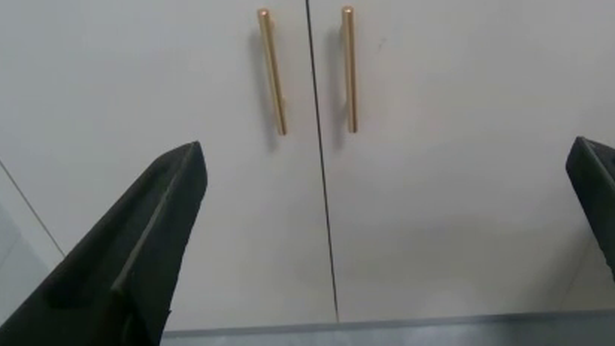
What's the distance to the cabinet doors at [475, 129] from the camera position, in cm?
57
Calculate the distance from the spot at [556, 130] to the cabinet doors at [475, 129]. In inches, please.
4
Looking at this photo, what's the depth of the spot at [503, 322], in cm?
94
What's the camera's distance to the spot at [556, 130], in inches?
22
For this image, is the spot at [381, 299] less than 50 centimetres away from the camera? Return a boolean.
false
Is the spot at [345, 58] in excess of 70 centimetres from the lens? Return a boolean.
false
